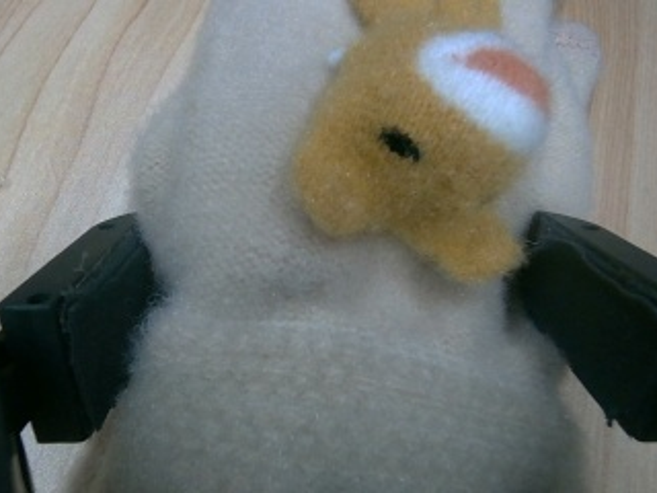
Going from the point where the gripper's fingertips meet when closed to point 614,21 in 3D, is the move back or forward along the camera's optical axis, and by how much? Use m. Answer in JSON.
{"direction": "forward", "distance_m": 0.037}

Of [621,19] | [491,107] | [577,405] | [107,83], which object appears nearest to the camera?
[491,107]

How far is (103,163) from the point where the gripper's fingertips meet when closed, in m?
0.059

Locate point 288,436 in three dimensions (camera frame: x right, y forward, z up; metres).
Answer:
(-0.005, 0.060, -0.026)

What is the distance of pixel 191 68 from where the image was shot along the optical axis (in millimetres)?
115

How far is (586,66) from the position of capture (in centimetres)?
12.8

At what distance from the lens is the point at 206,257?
7.4 centimetres

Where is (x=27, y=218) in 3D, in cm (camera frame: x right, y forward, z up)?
(-7.2, 10.3, 0.7)

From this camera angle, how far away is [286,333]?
66mm

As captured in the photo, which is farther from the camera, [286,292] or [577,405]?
[577,405]

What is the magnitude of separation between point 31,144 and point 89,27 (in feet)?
0.132

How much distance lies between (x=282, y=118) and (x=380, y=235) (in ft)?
0.089

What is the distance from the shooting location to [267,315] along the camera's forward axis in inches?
2.72

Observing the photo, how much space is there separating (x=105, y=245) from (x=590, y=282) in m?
0.083

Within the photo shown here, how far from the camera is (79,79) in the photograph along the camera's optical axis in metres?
0.118

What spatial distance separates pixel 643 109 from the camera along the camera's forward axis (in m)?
0.133

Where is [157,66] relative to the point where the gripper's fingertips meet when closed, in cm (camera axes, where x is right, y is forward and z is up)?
(-4.8, 1.4, 4.5)

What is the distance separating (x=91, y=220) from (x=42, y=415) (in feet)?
0.175

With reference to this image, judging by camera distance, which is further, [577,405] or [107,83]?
[107,83]

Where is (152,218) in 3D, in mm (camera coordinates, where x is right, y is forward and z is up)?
(-35, 87, 5)

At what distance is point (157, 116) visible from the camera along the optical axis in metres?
0.113

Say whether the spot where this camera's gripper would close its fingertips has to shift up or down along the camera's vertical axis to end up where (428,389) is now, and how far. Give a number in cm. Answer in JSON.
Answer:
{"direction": "down", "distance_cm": 2.6}

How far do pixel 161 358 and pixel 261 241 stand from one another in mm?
25

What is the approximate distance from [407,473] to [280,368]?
2.3 centimetres

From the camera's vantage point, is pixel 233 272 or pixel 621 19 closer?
pixel 233 272

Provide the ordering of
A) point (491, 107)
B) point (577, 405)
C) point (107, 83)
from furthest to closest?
point (107, 83) → point (577, 405) → point (491, 107)

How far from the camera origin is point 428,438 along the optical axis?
64 millimetres
